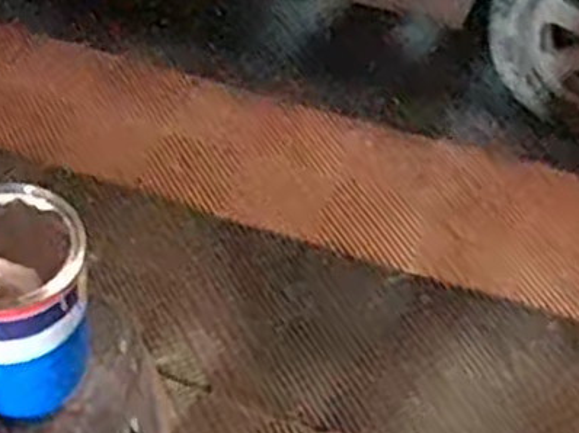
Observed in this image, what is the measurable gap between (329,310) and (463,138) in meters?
0.652

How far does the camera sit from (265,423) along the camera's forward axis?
6.221 feet

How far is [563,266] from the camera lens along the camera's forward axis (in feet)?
7.446

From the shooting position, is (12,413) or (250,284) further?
(250,284)

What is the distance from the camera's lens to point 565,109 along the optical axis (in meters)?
2.419

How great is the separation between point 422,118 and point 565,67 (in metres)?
0.345

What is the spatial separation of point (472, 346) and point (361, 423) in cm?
28.6

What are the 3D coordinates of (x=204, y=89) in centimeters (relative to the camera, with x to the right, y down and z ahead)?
(-21.0, -31.5, 249.9)

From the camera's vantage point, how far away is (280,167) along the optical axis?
7.809 feet

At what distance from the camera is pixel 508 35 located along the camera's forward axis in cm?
230.6

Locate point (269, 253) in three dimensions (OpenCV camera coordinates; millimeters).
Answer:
(-42, 74, 2111)

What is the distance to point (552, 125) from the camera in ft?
8.026

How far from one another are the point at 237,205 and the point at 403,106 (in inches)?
18.87

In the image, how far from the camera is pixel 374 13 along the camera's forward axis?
2369 mm

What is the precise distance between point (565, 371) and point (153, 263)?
0.815 metres

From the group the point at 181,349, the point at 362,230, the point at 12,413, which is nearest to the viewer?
the point at 12,413

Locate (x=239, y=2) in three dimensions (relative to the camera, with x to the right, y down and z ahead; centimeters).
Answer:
(-12.0, -52.1, 243.9)

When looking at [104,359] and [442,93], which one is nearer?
[104,359]

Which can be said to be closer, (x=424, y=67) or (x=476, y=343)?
(x=476, y=343)

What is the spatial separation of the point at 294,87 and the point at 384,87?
0.715ft

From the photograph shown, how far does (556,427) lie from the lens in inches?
76.68

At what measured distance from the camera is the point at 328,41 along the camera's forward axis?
95.95 inches

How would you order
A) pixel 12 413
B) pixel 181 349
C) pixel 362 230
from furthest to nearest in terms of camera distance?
1. pixel 362 230
2. pixel 181 349
3. pixel 12 413
